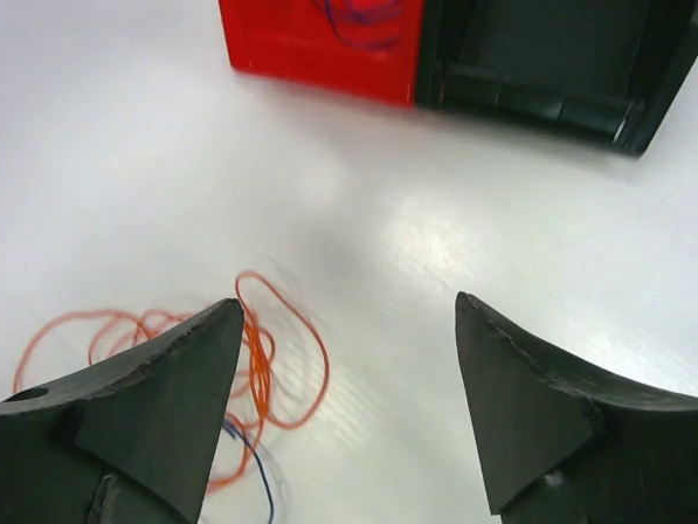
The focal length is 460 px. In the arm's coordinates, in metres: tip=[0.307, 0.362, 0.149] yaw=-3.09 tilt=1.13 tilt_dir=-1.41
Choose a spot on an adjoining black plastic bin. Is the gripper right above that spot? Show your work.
Adjoining black plastic bin: at (584, 49)
Spot straight below the gripper: (404, 330)
Gap right in the image ≈ 0.111 m
Gap up in the image ≈ 0.156 m
Image right, in the arm's axes = (cos(yaw), sin(yaw)) = (cos(-3.09), sin(-3.09)) = (-0.999, -0.052)
Image up, in the arm's axes = (-sin(yaw), cos(yaw)) = (0.052, -0.999)
Move = gap right * image right + gap up * image up = 0.111 * (-0.999, -0.052) + 0.156 * (0.052, -0.999) = (-0.103, -0.162) m
New position = tip + move = (0.307, 0.362) + (-0.103, -0.162) = (0.204, 0.200) m
Distance to move = sqrt((-0.103)^2 + (-0.162)^2) = 0.192 m
Lined up (within 0.02 m)? 0.192 >= 0.02, so no
